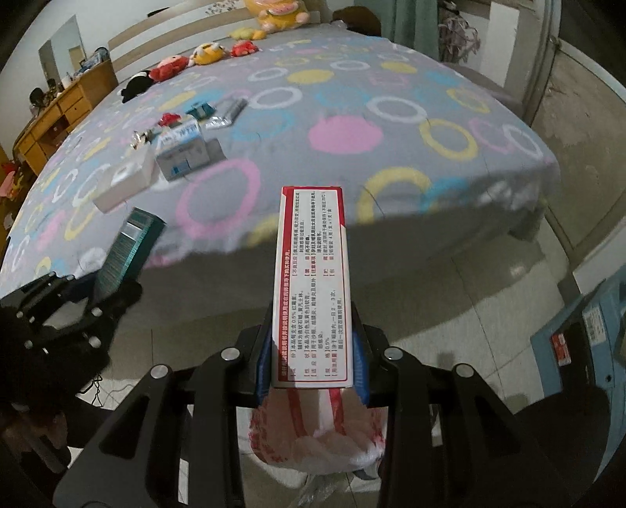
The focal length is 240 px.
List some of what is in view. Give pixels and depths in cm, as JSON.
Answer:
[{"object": "bed", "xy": [391, 129], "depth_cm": 29.3}, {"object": "tray", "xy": [124, 181], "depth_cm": 24.1}]

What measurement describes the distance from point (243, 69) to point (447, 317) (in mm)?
942

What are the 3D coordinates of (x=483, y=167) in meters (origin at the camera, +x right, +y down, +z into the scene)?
(0.234, -0.116, 0.255)

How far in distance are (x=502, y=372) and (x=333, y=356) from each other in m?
0.742

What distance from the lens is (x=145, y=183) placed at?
259 mm

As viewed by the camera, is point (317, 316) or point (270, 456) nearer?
point (317, 316)

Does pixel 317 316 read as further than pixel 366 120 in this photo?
No

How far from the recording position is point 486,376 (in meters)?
0.481

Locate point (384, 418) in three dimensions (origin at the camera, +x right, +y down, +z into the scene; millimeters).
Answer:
(112, 262, 299)

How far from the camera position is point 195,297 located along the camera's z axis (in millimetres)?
326

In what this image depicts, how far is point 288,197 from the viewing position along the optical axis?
12.1 centimetres

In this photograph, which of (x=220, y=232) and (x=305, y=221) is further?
(x=220, y=232)

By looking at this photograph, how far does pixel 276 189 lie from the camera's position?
24.3 centimetres

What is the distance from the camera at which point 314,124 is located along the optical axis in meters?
0.306

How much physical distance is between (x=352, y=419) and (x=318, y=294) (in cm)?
49.4

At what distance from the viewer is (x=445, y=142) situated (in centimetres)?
27.8

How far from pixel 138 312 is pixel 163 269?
17.5 cm

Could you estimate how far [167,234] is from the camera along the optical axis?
0.742ft
